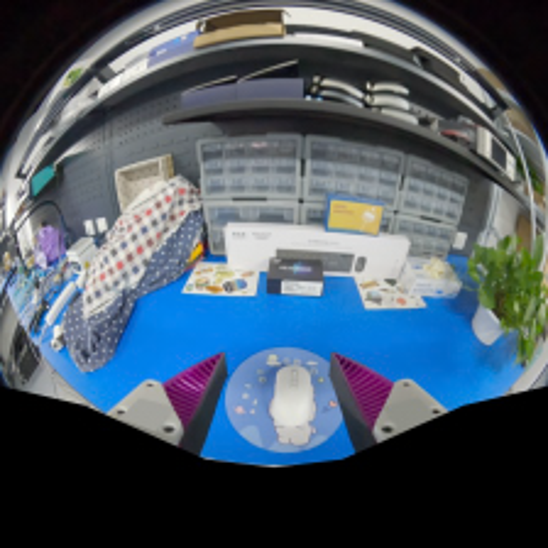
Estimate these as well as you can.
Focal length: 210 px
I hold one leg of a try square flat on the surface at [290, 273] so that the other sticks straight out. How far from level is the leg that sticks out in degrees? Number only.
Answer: 85
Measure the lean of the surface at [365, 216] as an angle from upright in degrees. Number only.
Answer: 0
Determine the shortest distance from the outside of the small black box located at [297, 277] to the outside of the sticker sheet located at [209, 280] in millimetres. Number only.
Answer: 34
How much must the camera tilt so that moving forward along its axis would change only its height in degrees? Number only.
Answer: 53
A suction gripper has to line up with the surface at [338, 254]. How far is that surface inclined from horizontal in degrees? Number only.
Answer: 90
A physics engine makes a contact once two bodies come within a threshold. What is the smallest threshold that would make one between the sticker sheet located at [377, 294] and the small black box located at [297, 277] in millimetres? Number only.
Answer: 110
